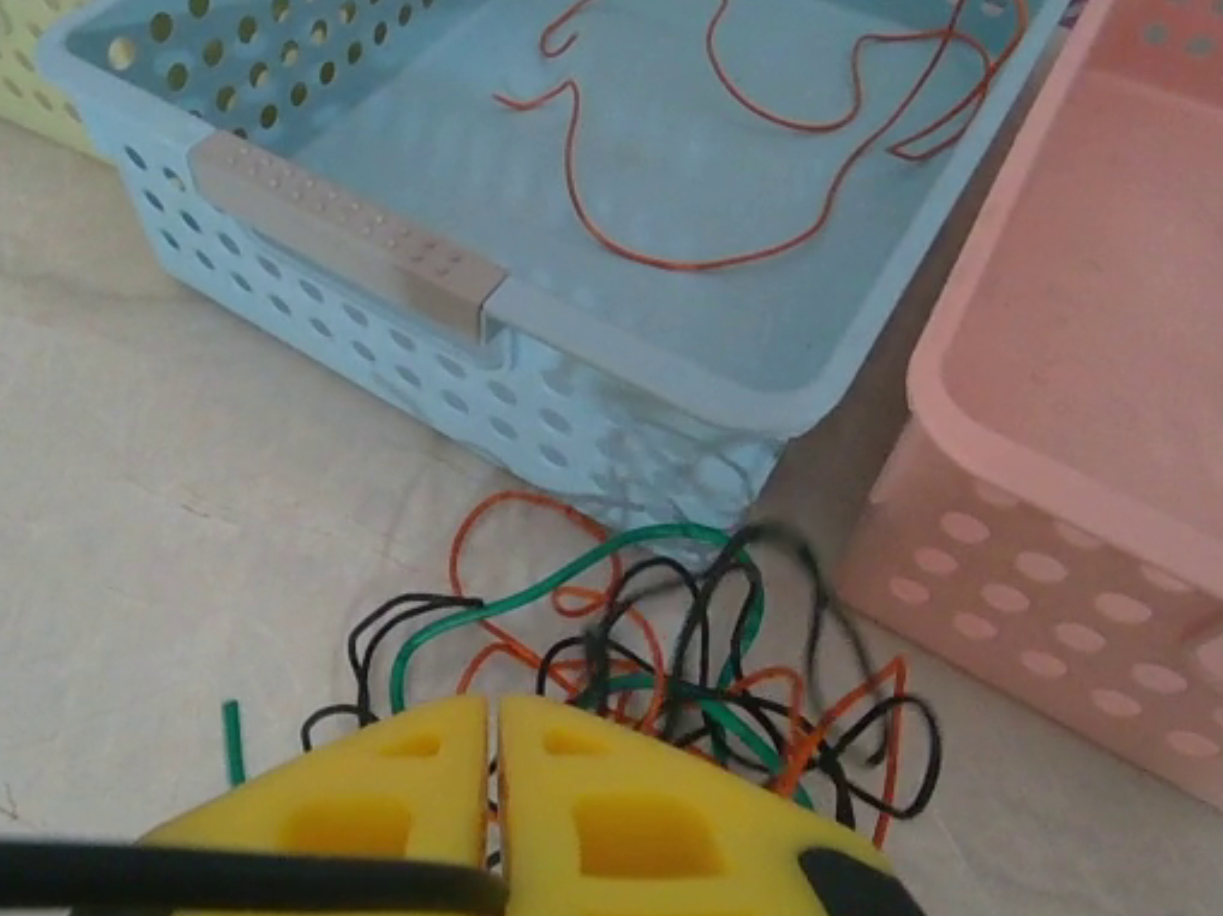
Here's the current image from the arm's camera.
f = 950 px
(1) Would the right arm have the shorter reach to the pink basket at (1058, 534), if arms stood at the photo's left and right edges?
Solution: yes
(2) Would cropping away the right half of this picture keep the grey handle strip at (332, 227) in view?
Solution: yes
